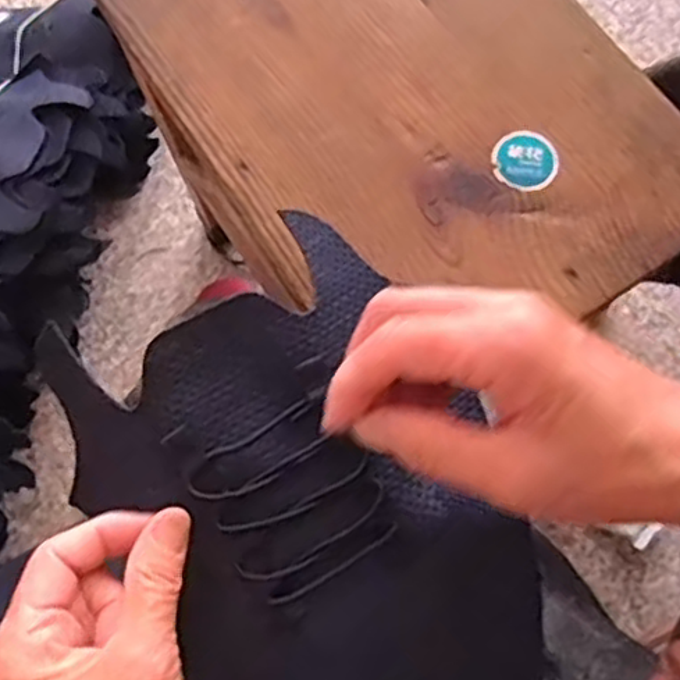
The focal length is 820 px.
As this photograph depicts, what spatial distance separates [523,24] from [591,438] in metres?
0.29

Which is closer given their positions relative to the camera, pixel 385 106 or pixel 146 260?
pixel 385 106

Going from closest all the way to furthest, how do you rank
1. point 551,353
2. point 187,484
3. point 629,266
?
point 551,353 → point 187,484 → point 629,266

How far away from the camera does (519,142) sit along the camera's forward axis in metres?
0.45

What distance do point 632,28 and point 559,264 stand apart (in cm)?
64.5

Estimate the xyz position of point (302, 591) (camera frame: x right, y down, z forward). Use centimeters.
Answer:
(-1.6, 10.1, 34.3)

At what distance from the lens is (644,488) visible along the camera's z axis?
26.8 centimetres

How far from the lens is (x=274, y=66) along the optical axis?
0.46 metres

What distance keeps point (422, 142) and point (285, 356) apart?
0.548 feet

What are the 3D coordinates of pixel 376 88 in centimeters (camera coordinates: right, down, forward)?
(2.0, -14.2, 45.5)

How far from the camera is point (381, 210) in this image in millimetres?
440

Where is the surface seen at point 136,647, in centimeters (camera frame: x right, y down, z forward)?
(-7.4, 11.1, 30.6)

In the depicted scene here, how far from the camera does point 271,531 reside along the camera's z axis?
0.35m

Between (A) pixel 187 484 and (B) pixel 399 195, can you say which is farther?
(B) pixel 399 195

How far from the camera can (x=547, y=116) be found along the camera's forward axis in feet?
1.48

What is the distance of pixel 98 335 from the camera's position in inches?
33.36

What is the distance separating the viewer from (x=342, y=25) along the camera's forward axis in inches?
18.29

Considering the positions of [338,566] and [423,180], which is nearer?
[338,566]

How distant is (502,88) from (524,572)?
256 millimetres

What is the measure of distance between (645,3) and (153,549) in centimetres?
89.3

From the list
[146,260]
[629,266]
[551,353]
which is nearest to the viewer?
[551,353]

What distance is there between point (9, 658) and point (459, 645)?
0.18 metres

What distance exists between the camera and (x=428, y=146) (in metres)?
0.45
